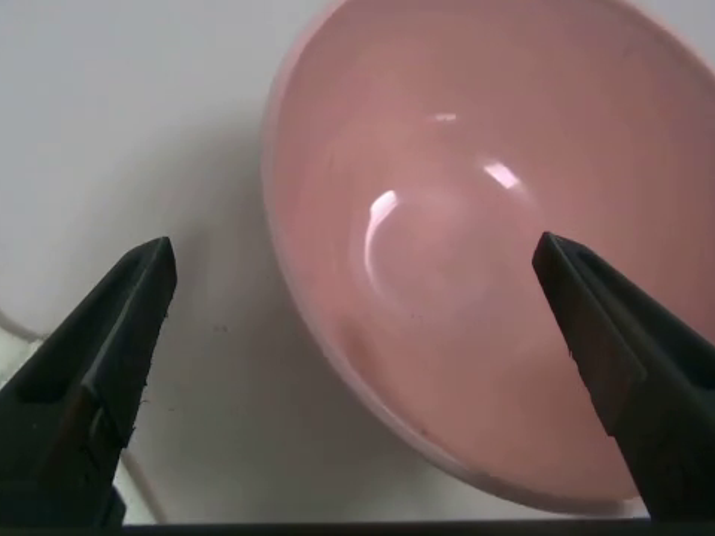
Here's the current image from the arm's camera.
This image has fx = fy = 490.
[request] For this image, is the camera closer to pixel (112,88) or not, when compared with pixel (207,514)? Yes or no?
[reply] no
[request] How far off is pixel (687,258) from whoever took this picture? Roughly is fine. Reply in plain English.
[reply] Pixel (687,258) sits 6 in from the camera.
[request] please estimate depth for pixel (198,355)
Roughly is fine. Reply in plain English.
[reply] The distance between the camera and pixel (198,355) comes out to 6 in.
